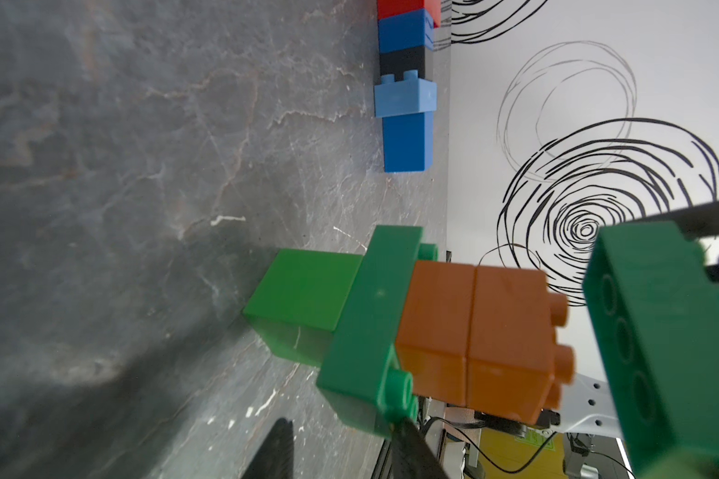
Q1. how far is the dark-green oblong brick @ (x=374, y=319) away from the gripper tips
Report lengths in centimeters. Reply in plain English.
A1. The straight-line distance between the gripper tips and the dark-green oblong brick @ (x=374, y=319) is 3.4cm.

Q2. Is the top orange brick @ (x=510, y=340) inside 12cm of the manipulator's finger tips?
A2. yes

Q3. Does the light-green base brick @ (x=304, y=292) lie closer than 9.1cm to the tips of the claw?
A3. yes

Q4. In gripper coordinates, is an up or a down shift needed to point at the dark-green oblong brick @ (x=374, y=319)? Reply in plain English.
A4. To aim directly at the dark-green oblong brick @ (x=374, y=319), the end effector must shift, in its own frame, up.

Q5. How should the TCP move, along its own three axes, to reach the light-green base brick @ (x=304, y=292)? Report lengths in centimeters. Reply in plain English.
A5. In the gripper's frame, the offset from the fingertips to the light-green base brick @ (x=304, y=292) is 1.3cm to the left, 2.7cm up and 3.1cm forward.

